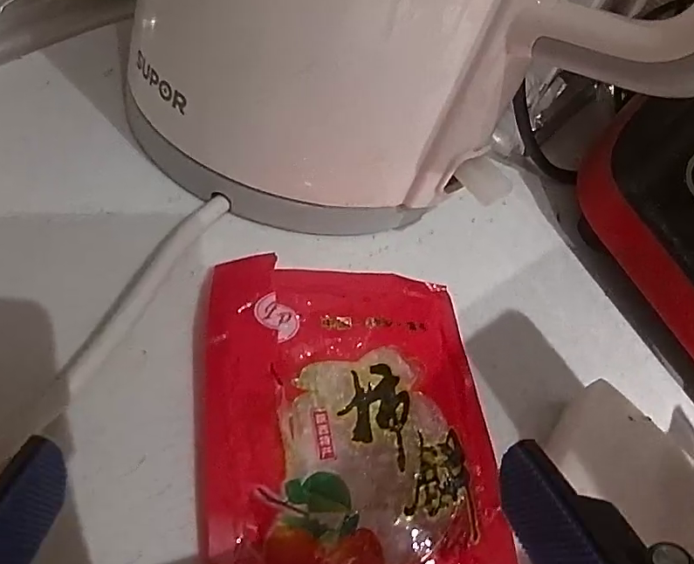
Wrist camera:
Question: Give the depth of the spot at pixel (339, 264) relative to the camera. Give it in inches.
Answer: roughly 7.3 inches

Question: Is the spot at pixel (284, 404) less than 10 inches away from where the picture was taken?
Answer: yes

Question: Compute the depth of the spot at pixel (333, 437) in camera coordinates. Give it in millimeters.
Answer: roughly 138 millimeters

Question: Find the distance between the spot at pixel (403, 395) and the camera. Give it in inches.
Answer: roughly 6.0 inches

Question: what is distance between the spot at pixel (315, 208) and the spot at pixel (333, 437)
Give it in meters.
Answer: roughly 0.077 meters

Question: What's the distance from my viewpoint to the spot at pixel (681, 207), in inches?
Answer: roughly 7.5 inches

